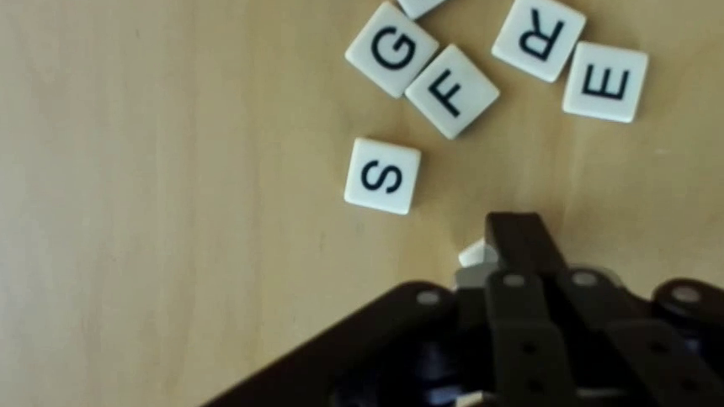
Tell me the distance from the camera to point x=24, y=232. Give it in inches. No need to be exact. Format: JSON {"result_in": 8}
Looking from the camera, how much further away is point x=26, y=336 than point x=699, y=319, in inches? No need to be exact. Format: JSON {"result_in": 4}
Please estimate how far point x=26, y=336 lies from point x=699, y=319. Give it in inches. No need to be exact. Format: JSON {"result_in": 8}
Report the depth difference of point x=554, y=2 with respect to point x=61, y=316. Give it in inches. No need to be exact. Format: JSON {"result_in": -2}
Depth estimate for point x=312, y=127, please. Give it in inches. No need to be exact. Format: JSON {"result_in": 7}
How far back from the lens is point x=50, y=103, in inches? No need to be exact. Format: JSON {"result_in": 7}
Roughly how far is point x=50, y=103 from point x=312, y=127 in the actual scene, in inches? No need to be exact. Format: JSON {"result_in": 3}
